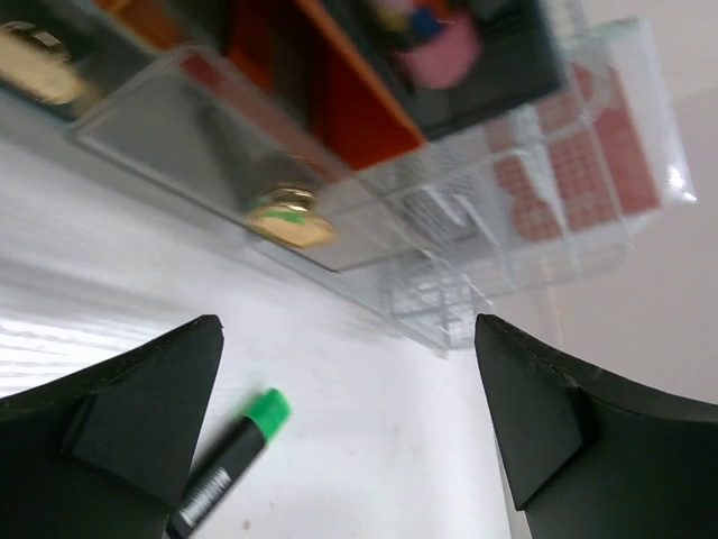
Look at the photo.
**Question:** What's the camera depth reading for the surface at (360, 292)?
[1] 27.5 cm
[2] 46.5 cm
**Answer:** [2] 46.5 cm

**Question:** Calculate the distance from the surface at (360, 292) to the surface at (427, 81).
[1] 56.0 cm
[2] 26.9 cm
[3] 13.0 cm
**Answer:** [2] 26.9 cm

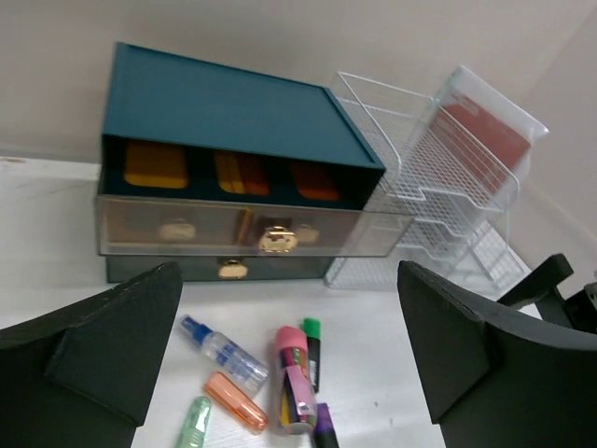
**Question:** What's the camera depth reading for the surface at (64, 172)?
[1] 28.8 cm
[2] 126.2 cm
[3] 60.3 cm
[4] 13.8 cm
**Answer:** [3] 60.3 cm

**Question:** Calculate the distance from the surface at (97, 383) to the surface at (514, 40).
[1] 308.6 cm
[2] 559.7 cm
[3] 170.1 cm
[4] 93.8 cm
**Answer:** [4] 93.8 cm

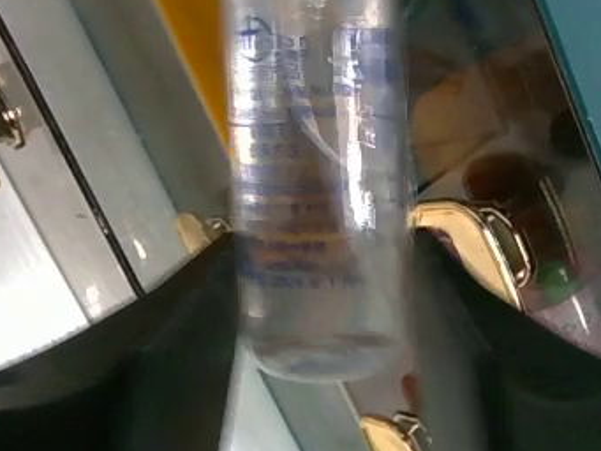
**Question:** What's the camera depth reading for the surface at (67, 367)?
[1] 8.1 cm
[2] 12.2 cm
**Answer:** [1] 8.1 cm

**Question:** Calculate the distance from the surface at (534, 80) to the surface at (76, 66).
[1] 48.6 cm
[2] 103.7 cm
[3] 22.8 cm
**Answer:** [3] 22.8 cm

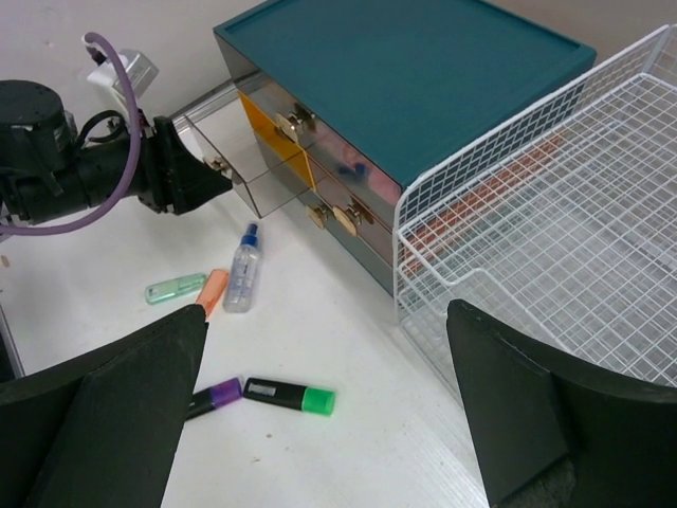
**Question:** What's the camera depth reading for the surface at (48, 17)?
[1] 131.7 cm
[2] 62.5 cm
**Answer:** [2] 62.5 cm

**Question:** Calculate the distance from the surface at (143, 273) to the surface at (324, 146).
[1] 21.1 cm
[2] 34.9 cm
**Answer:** [2] 34.9 cm

